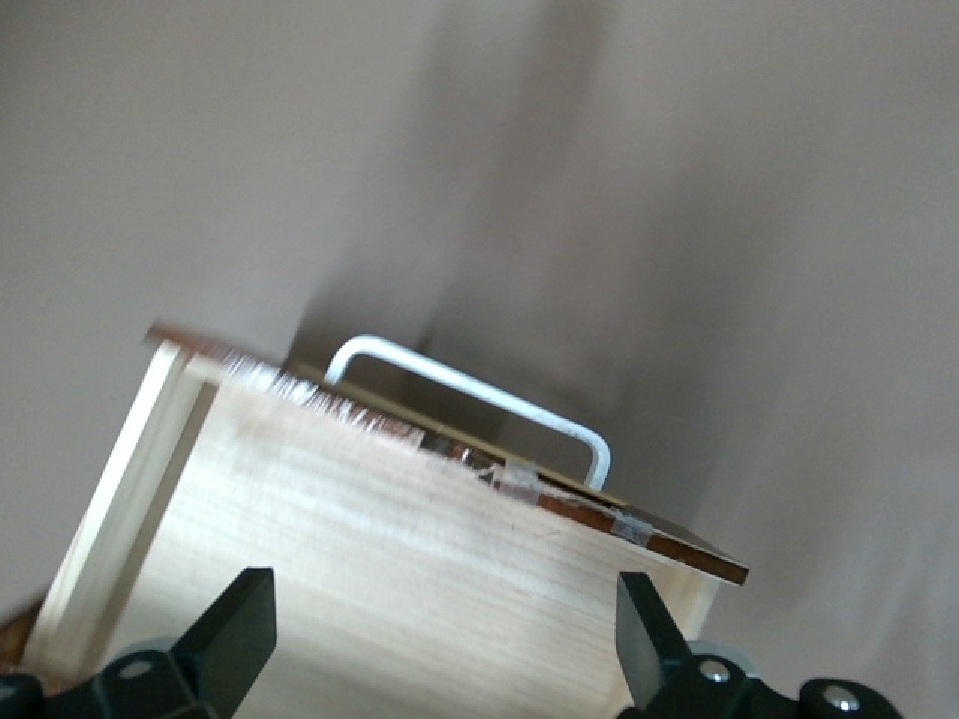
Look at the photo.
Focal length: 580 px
Query: How big is the sideways gap from the hand to the tray seen at 376,556, and which way, in millimeters? Roughly is fine.
Result: left: 54 mm
Query: The tray seen at 376,556 is how far from the camera, in millimeters? Roughly is fine.
Result: about 348 mm
